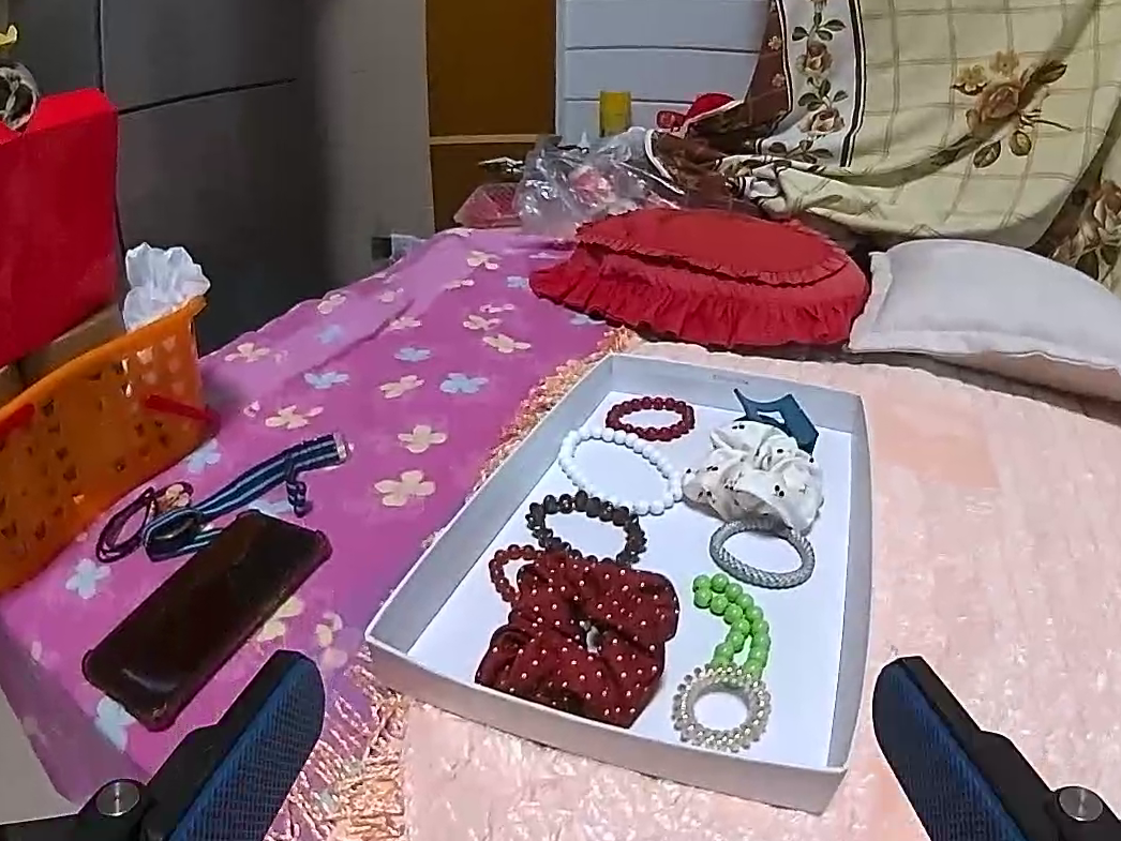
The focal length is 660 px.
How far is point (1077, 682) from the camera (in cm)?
27.4
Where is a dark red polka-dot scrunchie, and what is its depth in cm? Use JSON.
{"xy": [581, 636], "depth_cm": 28.8}
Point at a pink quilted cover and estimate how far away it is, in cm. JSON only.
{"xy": [1036, 556], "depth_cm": 36.2}
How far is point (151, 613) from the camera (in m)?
0.31
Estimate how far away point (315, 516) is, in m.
0.40
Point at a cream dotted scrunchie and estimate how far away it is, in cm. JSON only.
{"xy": [758, 476], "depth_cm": 35.9}
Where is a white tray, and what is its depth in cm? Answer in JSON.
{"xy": [854, 556], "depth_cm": 35.1}
